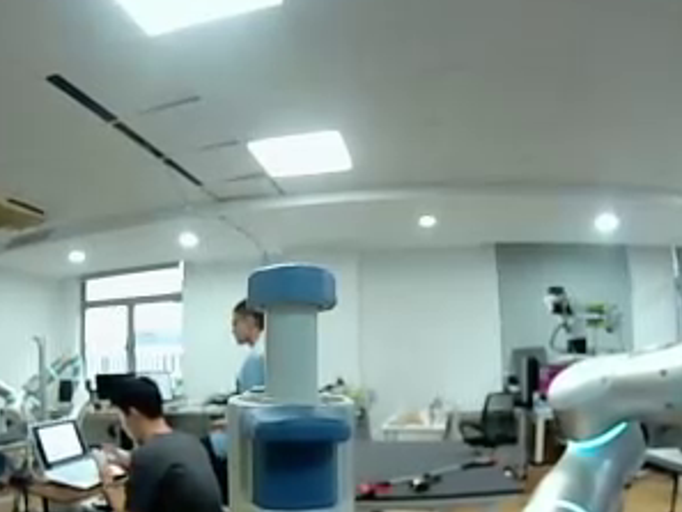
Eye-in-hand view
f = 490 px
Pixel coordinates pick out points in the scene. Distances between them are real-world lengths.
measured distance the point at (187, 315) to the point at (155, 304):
0.44 m.
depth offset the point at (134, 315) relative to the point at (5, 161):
2.76 m.
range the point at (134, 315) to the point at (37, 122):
3.52 m.
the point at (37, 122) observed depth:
2.34 m.
